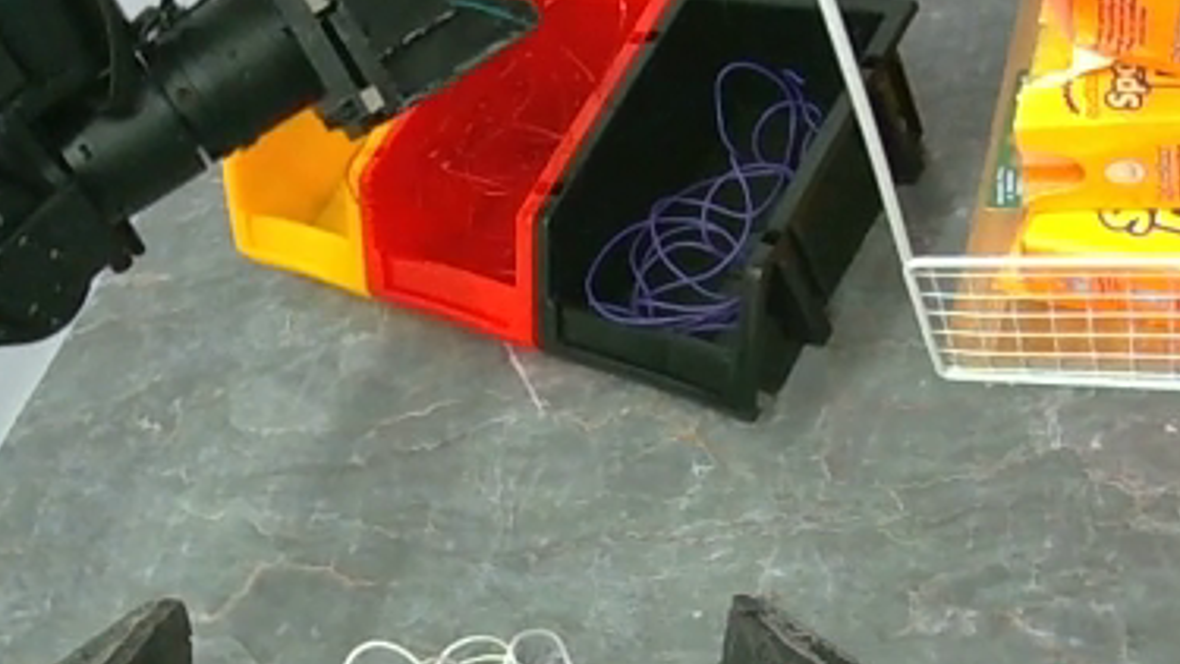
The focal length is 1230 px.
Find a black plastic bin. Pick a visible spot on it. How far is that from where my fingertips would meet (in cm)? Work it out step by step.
Where the fingertips would meet: pixel (451, 637), depth ~ 14.9 cm
Black plastic bin: pixel (652, 140), depth ~ 58.0 cm
Forward = object depth - fingertip depth = 58.0 - 14.9 = 43.1 cm
Right of the fingertips ~ 8.9 cm
Down from the fingertips ~ -18.2 cm
Total distance = sqrt(forward**2 + right**2 + down**2) = sqrt(43.1**2 + 8.9**2 + (-18.2)**2) = 47.6 cm
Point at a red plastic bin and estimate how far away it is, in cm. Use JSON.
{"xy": [464, 171], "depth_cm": 66.2}
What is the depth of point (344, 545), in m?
0.627
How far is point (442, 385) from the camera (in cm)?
64.4
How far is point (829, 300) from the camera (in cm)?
54.8
